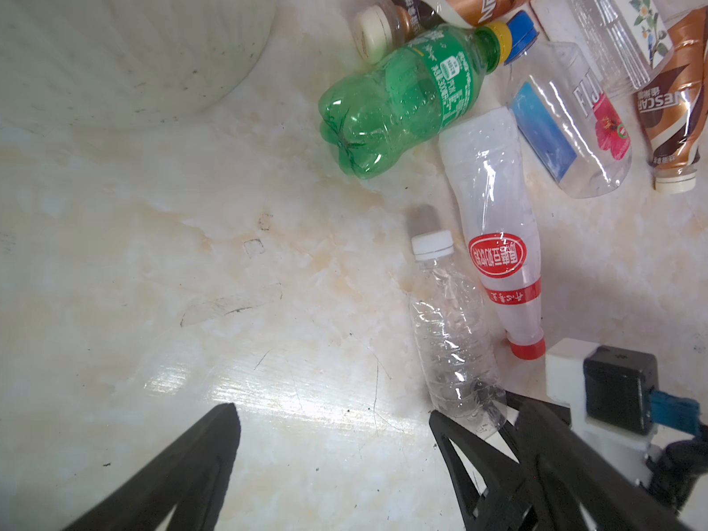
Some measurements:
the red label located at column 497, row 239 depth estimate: 8.6 inches
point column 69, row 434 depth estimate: 8.2 inches
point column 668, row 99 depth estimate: 10.6 inches
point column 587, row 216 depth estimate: 11.8 inches
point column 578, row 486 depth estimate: 2.6 inches
